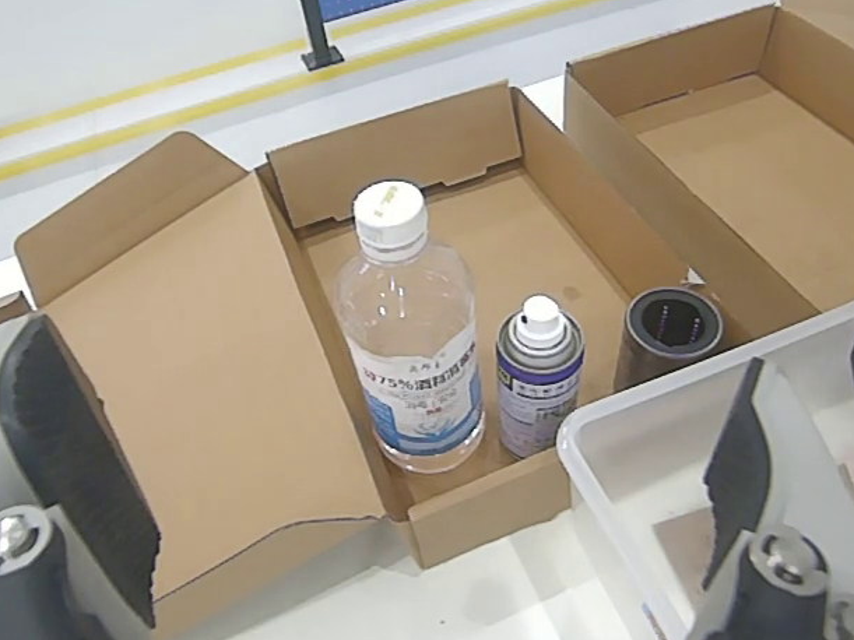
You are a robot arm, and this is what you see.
Does the white cap at (392, 213) fit in 1 cm of space side to side? Return JSON. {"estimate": false}
In terms of distance to the camera, which is greater: the spray can at (540, 351) or the white cap at (392, 213)? Return JSON. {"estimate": "spray can"}
Taking depth into account, what's the distance between the spray can at (540, 351) and the white cap at (392, 213), in cm? Round it. Return JSON. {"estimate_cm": 11}
